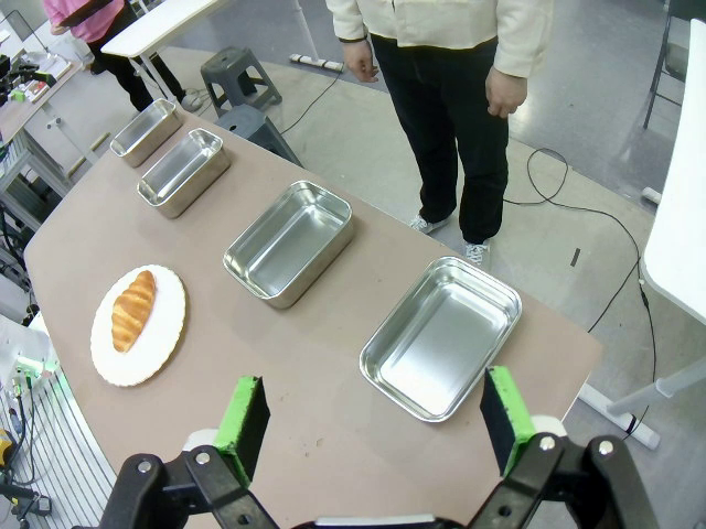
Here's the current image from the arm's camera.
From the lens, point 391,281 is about 54.6 centimetres away.
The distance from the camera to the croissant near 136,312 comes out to 59.3 centimetres.
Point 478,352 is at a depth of 47.9 centimetres.
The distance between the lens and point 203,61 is 263.8 centimetres.
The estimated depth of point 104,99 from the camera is 276.8 centimetres.
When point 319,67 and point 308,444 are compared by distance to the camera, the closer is point 308,444.
